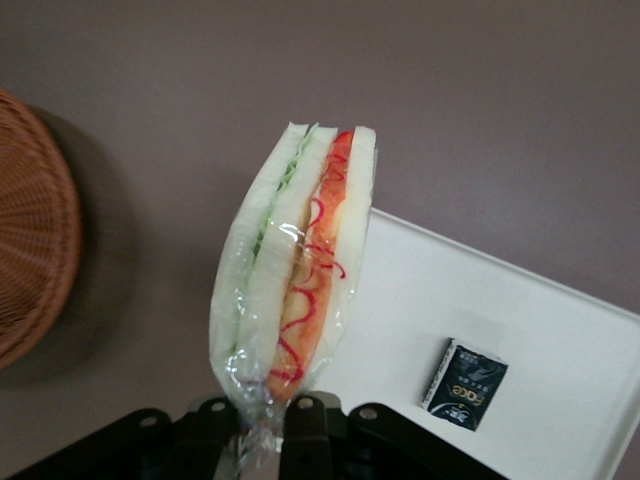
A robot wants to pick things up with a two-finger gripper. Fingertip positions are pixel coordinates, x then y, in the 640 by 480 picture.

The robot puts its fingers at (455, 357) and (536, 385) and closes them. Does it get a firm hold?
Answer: No

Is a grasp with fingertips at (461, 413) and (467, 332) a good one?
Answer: No

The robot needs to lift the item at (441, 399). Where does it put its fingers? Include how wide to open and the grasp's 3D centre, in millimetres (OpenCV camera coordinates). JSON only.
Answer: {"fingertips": [[431, 340], [512, 370]], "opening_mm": 86, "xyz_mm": [149, 109, 384]}

